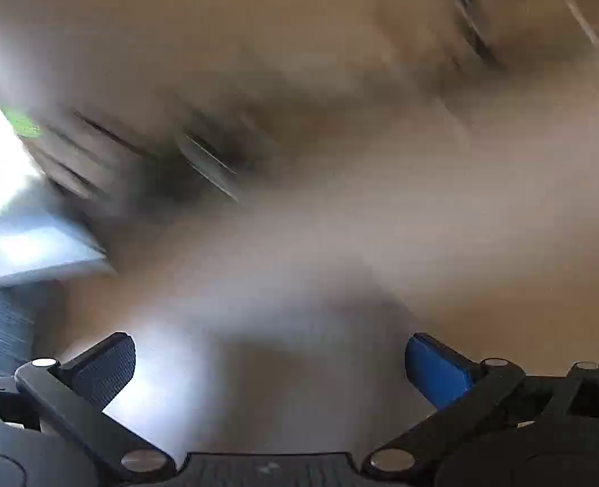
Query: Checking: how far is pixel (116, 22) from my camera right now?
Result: 33.9 cm
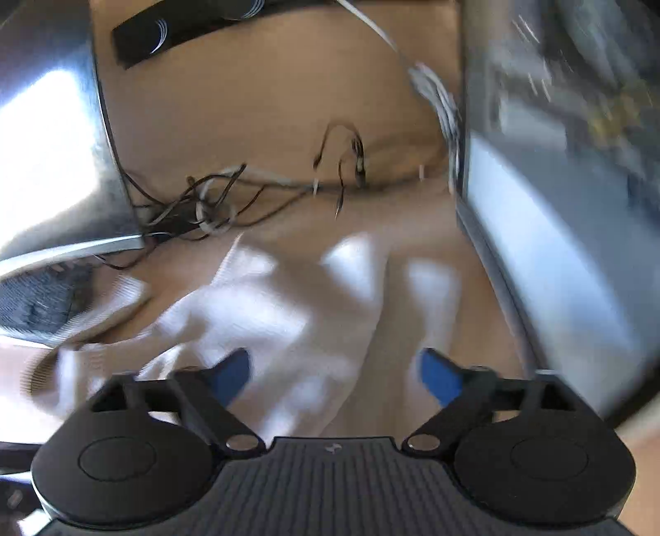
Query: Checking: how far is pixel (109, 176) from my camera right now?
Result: 23.2 cm
